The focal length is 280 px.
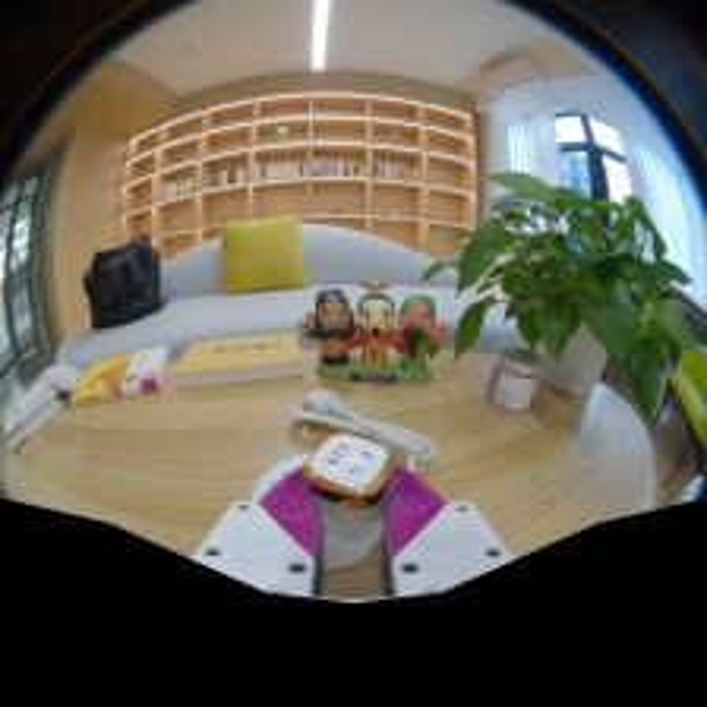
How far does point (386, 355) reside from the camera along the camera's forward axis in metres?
0.417

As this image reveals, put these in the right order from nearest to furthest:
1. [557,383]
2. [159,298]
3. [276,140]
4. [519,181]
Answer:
1. [519,181]
2. [557,383]
3. [159,298]
4. [276,140]

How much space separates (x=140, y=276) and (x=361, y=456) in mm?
1109

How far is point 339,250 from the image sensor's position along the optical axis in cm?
128.3

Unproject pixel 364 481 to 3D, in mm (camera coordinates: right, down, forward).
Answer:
(5, 64, 128)

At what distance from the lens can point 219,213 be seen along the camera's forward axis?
2265 millimetres

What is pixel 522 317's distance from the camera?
0.343 m

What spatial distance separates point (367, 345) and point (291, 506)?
1.038ft

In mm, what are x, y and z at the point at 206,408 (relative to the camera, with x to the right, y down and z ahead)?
(-191, 73, 318)

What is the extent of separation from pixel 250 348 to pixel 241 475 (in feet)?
0.812

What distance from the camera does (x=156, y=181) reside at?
174.7 cm

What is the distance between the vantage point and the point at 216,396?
0.346 m

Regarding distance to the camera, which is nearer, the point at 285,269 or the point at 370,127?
the point at 285,269

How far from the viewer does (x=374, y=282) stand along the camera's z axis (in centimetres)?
39.8

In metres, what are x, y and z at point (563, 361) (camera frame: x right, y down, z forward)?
(0.325, 0.014, 0.337)

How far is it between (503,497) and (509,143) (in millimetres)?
3407

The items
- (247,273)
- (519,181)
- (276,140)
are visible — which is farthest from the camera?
(276,140)

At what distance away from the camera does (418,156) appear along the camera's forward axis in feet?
7.248

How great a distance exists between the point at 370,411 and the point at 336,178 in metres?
2.482

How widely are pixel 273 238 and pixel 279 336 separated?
2.798 ft

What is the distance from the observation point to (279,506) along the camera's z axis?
3.86 inches

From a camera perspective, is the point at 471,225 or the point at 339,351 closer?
the point at 339,351

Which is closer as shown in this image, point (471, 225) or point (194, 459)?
point (194, 459)
